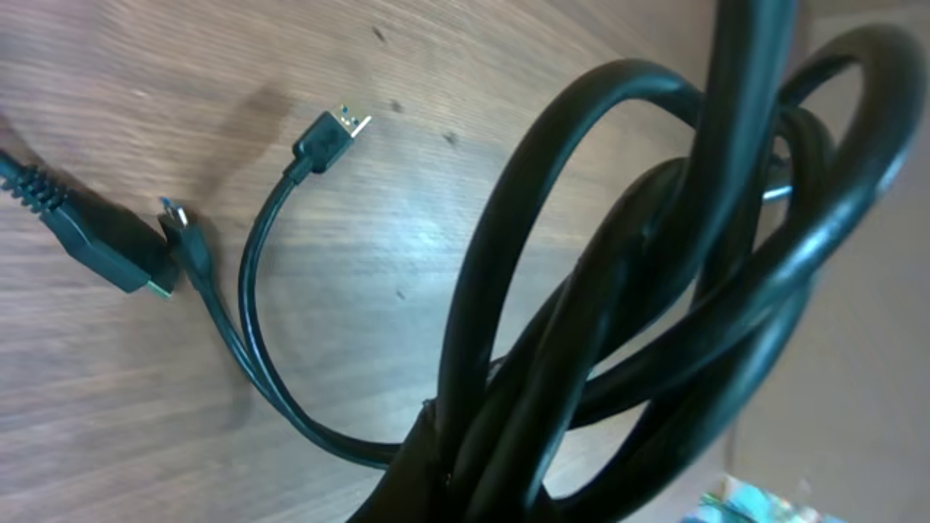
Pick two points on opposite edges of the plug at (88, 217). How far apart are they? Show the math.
Physical span ≈ 1.9 cm
Endpoints: (67, 250), (101, 199)
Apparent span = √((101 - 67)² + (250 - 199)²) = 61 px
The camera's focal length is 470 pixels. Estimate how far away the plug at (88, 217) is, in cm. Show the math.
Depth = focal length × physical span / apparent span = 470 × 1.9 / 61 = 14.6 cm
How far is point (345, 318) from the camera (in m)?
0.224
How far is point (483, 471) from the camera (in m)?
0.067
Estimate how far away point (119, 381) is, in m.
0.163
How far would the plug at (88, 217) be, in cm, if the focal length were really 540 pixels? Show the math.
Depth = focal length × physical span / apparent span = 540 × 1.9 / 61 = 16.8 cm
